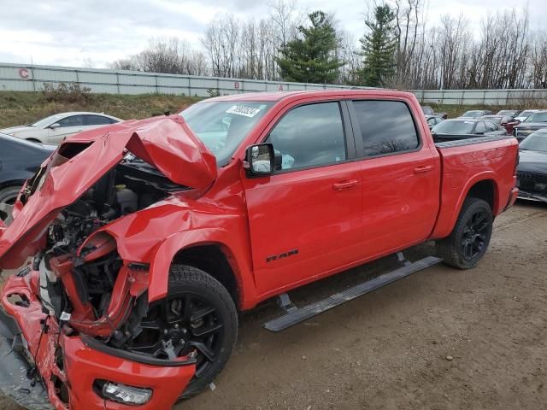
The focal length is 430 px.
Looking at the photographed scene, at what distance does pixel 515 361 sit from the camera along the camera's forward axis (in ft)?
10.6

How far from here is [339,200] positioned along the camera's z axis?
338cm

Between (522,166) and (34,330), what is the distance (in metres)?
8.48

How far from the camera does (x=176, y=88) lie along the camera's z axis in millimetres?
33594

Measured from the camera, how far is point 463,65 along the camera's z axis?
5716 cm

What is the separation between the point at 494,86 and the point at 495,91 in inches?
525

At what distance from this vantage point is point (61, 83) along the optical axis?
27141 millimetres

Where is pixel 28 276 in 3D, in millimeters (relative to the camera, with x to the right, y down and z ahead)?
(-1817, 529, 3158)

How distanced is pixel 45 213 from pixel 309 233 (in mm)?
1793

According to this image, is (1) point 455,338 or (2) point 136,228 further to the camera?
(1) point 455,338

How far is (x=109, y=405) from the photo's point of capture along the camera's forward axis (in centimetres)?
224

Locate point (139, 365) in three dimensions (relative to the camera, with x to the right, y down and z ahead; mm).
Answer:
(-713, 854, 2270)

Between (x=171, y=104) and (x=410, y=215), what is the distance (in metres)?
28.9

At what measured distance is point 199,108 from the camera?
3938 mm

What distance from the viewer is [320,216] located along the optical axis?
3.27m

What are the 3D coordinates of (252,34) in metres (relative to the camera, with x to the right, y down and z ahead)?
(-3.17, -25.78, 64.38)

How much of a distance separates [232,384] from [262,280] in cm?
76

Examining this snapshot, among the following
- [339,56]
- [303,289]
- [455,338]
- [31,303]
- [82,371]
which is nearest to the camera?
[82,371]

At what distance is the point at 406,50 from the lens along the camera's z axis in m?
53.8

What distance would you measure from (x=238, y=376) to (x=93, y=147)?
188 centimetres

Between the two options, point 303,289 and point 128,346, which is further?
point 303,289

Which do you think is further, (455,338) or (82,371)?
(455,338)

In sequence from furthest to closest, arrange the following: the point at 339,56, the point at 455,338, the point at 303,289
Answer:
the point at 339,56 > the point at 303,289 > the point at 455,338
